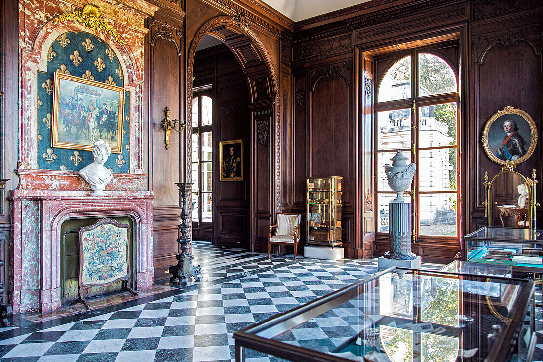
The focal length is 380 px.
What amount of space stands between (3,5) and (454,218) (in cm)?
753

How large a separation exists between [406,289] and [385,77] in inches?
253

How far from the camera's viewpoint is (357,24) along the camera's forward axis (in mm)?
7711

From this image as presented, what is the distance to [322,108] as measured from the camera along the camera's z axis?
817 centimetres

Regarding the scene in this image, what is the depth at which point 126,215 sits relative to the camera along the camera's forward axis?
4.89 meters

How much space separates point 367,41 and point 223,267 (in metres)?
5.27

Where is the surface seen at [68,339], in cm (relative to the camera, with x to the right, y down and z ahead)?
(-178, 139, 329)

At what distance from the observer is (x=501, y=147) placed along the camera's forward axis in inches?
245

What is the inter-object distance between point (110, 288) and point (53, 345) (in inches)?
66.0

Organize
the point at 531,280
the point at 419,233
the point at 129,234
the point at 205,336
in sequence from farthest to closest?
the point at 419,233, the point at 129,234, the point at 205,336, the point at 531,280

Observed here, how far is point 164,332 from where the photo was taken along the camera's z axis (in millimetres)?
3475

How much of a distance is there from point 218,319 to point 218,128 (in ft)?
21.6

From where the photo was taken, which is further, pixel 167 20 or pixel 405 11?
pixel 405 11

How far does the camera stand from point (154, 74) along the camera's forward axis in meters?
5.59

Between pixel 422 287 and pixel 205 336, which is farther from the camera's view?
pixel 205 336

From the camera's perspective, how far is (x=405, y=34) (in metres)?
7.24

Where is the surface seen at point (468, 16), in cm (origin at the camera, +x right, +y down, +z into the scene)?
(346, -288, 659)

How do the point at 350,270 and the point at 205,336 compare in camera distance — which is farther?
the point at 350,270

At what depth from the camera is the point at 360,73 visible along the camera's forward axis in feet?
25.3

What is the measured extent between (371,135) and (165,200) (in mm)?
4519

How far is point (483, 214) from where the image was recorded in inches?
248

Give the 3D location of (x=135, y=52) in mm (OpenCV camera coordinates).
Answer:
(-1912, -1805, 5258)

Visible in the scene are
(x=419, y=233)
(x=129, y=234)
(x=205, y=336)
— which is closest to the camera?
(x=205, y=336)
